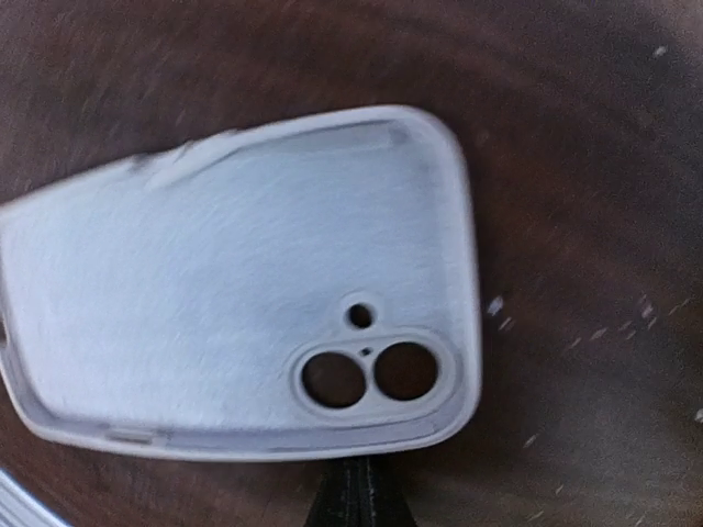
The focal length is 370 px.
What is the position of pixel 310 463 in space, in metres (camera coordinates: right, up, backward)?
(-0.013, -0.057, -0.094)

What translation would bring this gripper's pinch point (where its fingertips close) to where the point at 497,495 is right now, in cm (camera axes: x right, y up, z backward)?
(4.2, -1.8, -0.2)

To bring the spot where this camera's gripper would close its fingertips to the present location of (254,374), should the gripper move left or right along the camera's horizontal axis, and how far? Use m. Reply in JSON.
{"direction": "left", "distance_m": 0.027}

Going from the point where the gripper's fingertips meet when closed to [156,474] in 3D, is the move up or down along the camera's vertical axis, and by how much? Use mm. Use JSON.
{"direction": "down", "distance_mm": 18}

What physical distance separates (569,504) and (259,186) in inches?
5.46

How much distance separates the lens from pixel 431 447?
92 millimetres

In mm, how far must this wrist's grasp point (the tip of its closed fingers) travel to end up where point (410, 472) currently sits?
14

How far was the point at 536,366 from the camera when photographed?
0.086 meters

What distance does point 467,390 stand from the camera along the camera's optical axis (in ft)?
0.288

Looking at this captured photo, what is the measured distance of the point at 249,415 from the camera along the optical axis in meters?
0.091

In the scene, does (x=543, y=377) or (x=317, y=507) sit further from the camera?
(x=543, y=377)

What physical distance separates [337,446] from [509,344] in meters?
0.051

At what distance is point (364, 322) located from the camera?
0.086 metres

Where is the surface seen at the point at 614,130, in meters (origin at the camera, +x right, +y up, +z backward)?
(0.066, 0.034, -0.076)

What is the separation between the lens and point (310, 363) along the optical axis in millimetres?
88

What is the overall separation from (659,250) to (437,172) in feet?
0.224

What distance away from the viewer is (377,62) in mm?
77

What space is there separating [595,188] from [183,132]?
10.3cm

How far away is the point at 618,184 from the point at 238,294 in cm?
9.9

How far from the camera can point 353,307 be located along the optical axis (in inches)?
3.36

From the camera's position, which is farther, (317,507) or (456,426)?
(456,426)

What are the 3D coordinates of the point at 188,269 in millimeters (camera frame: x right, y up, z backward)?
(-41, -2, -85)

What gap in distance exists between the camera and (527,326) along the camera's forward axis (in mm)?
85

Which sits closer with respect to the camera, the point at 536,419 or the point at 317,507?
the point at 317,507

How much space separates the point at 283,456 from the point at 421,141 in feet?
0.281
